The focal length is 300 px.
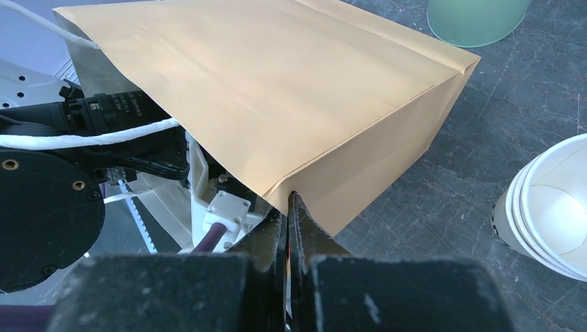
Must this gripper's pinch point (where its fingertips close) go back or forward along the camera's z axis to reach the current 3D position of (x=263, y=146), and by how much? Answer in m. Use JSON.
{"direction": "back", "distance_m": 0.018}

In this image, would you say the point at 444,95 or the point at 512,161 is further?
the point at 512,161

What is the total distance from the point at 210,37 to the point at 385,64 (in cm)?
12.2

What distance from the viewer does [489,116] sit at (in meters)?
0.332

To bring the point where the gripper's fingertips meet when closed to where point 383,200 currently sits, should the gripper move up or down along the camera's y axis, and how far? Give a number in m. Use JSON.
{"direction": "down", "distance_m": 0.023}

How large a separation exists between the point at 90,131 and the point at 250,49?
110mm

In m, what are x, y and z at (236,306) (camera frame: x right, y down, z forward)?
(-0.006, 0.015, 0.031)

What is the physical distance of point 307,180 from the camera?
0.441 feet

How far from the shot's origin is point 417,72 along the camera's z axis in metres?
0.208

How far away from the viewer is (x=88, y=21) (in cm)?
19.4

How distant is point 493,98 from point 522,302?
0.214 m

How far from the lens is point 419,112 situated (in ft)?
0.670

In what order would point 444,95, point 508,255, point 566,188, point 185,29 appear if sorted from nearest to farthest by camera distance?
point 185,29
point 444,95
point 566,188
point 508,255

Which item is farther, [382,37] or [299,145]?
[382,37]

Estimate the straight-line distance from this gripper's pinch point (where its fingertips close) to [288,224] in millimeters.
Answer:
40

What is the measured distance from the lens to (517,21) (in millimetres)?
326

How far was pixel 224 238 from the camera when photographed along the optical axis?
0.156 metres

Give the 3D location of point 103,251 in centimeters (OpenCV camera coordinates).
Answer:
(-31.0, 13.9, 48.8)

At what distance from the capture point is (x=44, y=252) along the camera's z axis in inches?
4.81

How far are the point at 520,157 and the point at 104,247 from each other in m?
0.596

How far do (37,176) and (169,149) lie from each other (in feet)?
0.290

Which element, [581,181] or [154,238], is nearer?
[581,181]

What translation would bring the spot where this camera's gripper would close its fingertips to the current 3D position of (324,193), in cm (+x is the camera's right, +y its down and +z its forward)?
(1.9, -0.3, 1.0)

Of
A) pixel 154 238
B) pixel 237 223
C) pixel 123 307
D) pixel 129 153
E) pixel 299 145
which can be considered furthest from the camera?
pixel 154 238

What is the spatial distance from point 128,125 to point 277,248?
15.0cm

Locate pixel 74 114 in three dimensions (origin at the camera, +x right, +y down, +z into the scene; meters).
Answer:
(-0.127, -0.031, 0.173)

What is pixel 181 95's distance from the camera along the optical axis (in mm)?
152
